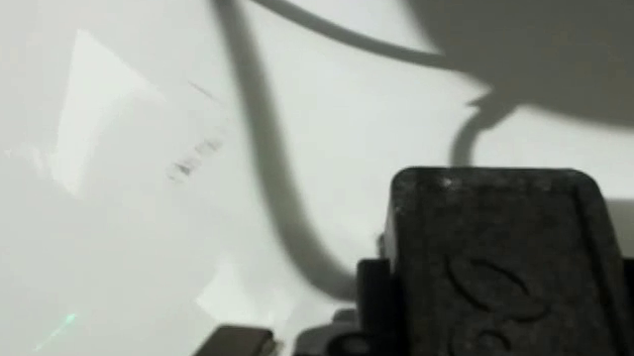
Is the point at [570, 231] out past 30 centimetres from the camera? No.
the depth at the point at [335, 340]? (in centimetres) 12.4 centimetres.
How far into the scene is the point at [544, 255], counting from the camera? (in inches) 5.9 inches.
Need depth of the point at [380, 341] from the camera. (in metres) 0.122 metres.
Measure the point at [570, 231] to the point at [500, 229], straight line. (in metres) 0.016 metres.
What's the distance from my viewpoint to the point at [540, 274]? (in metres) 0.146 metres.
